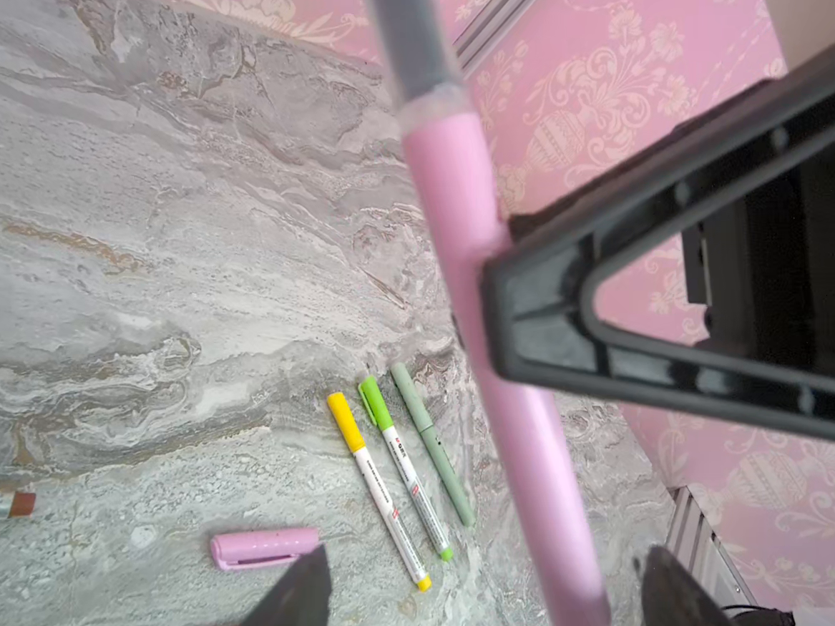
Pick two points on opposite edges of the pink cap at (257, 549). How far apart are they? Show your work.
True span ≈ 5.7 cm
Edge pixels: (211, 554), (318, 543)
Span in the image = √((318 − 211)² + (554 − 543)²) = 108 px
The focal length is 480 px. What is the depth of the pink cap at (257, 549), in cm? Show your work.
Depth = focal length × true span / span in the image = 480 × 5.7 / 108 = 25.3 cm
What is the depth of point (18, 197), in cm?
27.6
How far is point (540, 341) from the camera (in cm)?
6.7
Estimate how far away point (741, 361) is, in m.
0.070
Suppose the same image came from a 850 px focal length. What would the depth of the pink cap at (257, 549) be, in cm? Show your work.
Depth = focal length × true span / span in the image = 850 × 5.7 / 108 = 44.9 cm
